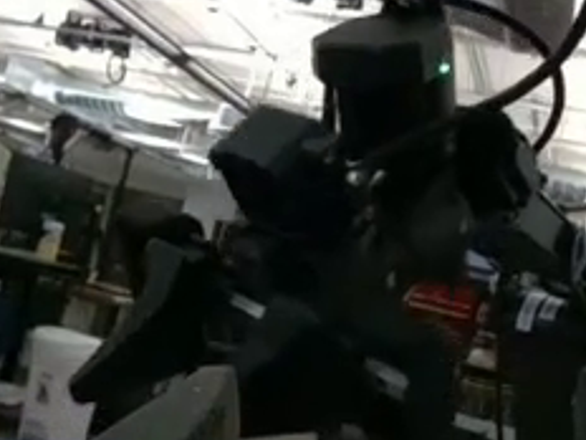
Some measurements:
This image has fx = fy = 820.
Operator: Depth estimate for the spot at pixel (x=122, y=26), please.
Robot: Roughly 5.129 meters.
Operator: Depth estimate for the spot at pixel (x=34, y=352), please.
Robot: Roughly 4.244 meters.
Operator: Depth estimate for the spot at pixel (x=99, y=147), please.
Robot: Roughly 5.510 meters.
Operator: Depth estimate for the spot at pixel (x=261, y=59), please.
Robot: Roughly 5.479 meters.
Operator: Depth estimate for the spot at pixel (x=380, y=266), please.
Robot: Roughly 0.366 meters.
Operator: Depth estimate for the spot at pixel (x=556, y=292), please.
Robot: Roughly 0.624 meters.
